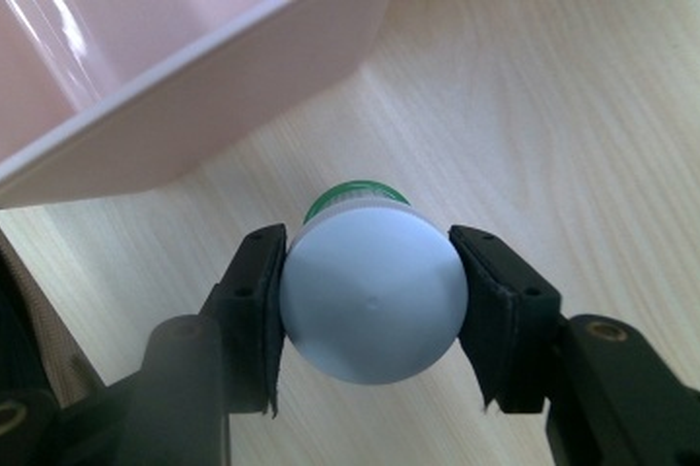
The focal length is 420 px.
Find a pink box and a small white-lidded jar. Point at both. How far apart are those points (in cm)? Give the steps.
Pink box: pixel (86, 92), depth: about 20.8 cm
Small white-lidded jar: pixel (374, 284), depth: about 7.9 cm
Gap across the image: about 15.1 cm
Depth gap = 20.8 - 7.9 = 12.9 cm
Total distance = sqrt(gap across the image^2 + depth gap^2) = sqrt(15.1^2 + 12.9^2) = 19.9 cm
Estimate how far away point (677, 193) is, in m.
0.211
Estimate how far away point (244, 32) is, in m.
0.086
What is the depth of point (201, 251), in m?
0.219
